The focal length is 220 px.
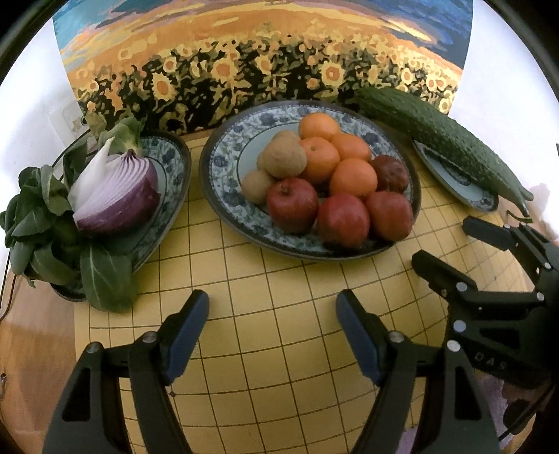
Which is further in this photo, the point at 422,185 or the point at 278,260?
the point at 422,185

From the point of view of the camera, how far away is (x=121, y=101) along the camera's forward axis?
14.7 cm

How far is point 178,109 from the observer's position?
17.9 cm

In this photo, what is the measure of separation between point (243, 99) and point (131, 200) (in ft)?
0.520

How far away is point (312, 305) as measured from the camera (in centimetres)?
12.1

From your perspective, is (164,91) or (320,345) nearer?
(320,345)

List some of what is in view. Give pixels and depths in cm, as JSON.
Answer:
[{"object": "fruit plate", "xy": [224, 164], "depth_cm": 16.1}, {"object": "yellow grid mat", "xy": [280, 314], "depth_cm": 11.8}]

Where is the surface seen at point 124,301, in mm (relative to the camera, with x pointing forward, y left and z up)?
(107, 90, -39)

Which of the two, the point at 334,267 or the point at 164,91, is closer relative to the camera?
the point at 334,267

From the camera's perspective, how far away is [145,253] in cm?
11.7

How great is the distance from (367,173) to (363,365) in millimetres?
105

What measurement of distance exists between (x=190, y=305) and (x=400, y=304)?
127 millimetres

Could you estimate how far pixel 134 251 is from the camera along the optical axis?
4.61 inches

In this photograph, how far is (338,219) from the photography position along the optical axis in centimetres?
10.4

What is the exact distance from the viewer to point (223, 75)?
15.9 centimetres

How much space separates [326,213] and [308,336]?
7.0 centimetres

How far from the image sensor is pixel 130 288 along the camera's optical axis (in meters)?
0.106

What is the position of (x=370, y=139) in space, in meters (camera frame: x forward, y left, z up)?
(0.177, -0.099, 0.097)
